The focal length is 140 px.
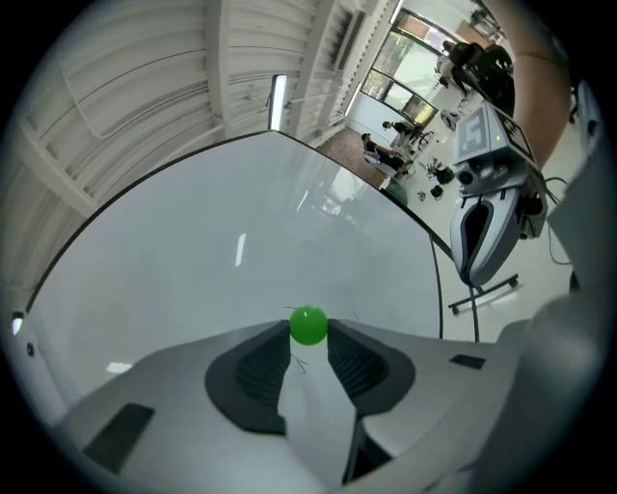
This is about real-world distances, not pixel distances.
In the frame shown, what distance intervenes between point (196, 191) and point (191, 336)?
286 mm

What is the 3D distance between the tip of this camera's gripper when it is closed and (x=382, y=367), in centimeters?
6.5

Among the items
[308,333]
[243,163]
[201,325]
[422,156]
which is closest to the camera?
[308,333]

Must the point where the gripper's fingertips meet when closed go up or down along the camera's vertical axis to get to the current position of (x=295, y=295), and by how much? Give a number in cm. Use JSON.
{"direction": "down", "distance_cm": 3.1}

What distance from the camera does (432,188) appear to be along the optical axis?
2.266 metres

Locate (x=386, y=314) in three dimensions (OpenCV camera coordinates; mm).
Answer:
(165, 149, 275)

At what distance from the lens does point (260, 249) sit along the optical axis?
25.4cm

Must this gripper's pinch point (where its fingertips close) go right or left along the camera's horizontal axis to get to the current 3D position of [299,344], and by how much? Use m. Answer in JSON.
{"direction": "left", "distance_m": 0.023}

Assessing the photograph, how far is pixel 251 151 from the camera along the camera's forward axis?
418 millimetres

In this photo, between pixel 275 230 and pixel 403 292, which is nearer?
pixel 275 230

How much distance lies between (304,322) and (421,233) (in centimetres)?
69.5

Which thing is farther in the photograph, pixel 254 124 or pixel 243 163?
pixel 254 124

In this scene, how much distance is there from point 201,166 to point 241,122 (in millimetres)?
1991

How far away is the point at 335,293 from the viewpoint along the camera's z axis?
0.262m

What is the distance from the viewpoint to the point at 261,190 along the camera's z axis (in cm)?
33.5

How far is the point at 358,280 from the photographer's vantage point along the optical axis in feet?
0.973

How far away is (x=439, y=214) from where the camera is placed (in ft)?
6.202

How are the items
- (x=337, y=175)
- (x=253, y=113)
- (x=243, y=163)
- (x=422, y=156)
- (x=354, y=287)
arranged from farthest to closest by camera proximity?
(x=422, y=156) > (x=253, y=113) > (x=337, y=175) > (x=243, y=163) > (x=354, y=287)

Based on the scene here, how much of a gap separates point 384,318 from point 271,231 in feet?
0.974

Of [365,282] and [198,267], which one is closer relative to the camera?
[198,267]

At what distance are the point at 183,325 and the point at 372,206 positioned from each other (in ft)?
1.913

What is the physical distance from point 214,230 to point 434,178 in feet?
12.115

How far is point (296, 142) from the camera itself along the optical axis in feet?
1.900

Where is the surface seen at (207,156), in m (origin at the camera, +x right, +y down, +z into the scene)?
(-0.300, -0.260, 0.339)

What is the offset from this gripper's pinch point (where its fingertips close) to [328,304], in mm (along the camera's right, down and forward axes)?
(25, 52, 136)

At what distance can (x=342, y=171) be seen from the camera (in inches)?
22.23

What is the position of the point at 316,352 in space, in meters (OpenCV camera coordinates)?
(0.011, 0.167, 0.196)
